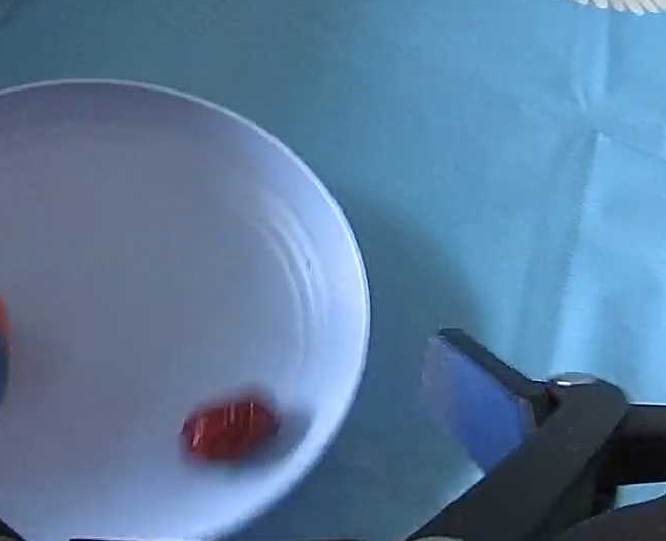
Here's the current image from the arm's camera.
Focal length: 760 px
> Give me the range from the camera to the spot at pixel (x=81, y=231). No need to be exact. Answer in a sentence.
The camera depth at the spot at pixel (x=81, y=231) is 11 in.
> How far is the spot at pixel (x=204, y=183) from me, looking through this camera? No need to be exact. Answer in a sentence.
The depth of the spot at pixel (x=204, y=183) is 12 in.
> Can you measure the spot at pixel (x=600, y=95) to the spot at pixel (x=204, y=183)? No need to be exact. Answer in a sentence.
The spot at pixel (x=204, y=183) lies at a distance from the spot at pixel (x=600, y=95) of about 9 in.
> Estimate depth: the spot at pixel (x=7, y=278). No need to be exact. Answer in a sentence.
From the viewpoint of this photo, the spot at pixel (x=7, y=278) is 10 in away.
> What is the distance between the camera and the spot at pixel (x=352, y=299)? No need to be exact. Answer in a sentence.
The range from the camera to the spot at pixel (x=352, y=299) is 10 in.
